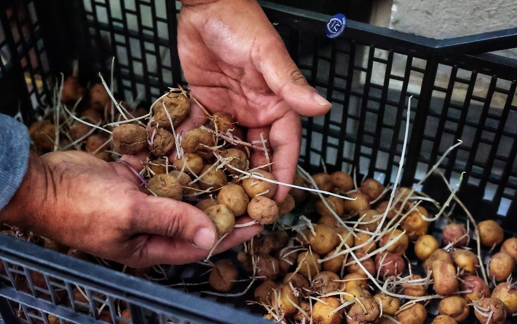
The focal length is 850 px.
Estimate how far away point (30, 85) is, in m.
0.961
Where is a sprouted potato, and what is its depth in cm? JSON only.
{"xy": [223, 275], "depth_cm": 78.8}
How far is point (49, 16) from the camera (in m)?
0.941
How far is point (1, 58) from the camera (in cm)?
89.5
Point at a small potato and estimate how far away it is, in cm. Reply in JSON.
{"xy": [445, 277], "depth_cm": 77.7}
